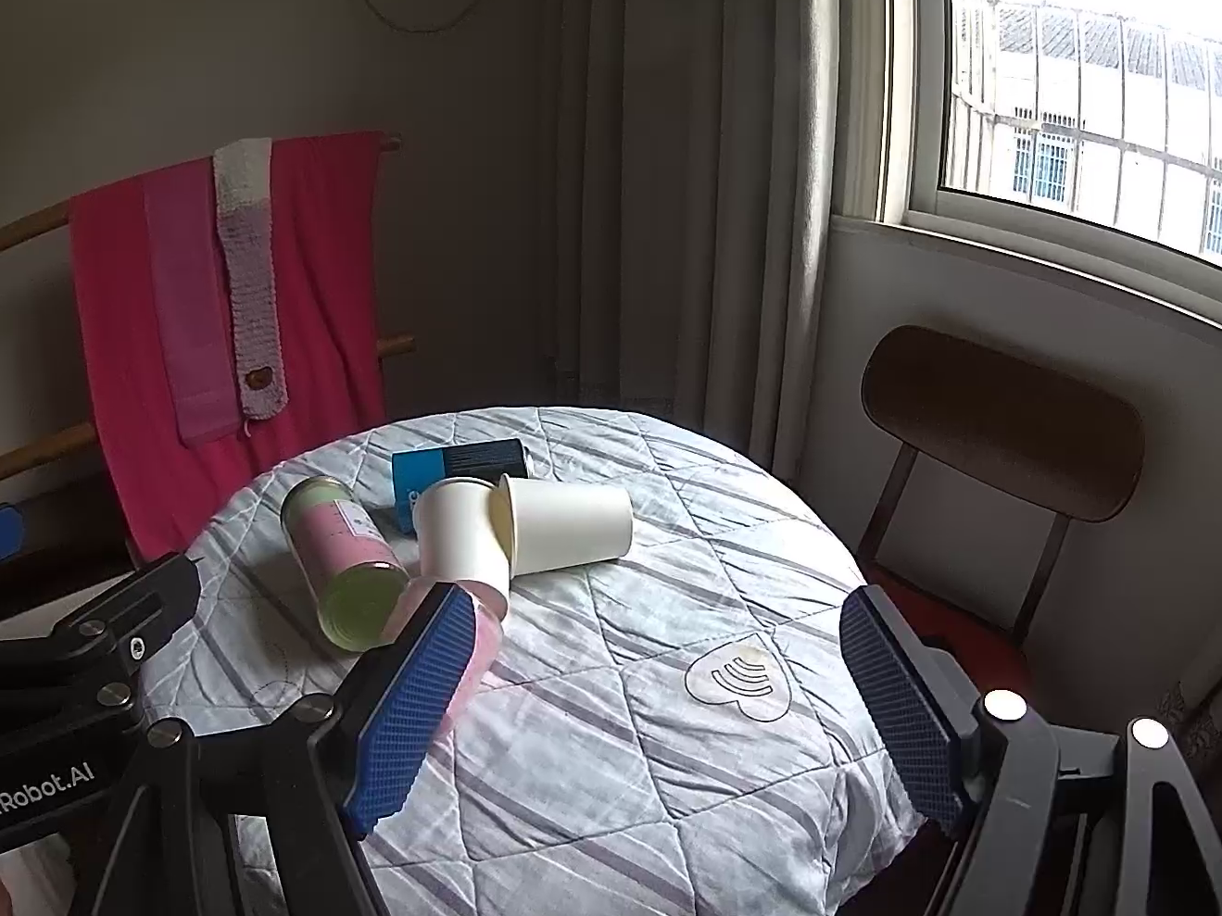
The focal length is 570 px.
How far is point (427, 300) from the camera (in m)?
1.438
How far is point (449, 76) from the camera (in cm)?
123.5
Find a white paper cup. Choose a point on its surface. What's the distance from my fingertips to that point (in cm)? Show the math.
Where the fingertips would meet: pixel (660, 603), depth ≈ 12.9 cm
White paper cup: pixel (549, 527), depth ≈ 37.5 cm
Ahead = object depth - fingertip depth = 37.5 - 12.9 = 24.6 cm
Right of the fingertips ≈ -7.1 cm
Down from the fingertips ≈ 1.8 cm
Distance = √(ahead² + right² + down²) = √(24.6² + (-7.1)² + 1.8²) = 25.7 cm
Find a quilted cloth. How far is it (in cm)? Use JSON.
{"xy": [647, 820], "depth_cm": 22.8}
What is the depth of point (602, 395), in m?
1.403
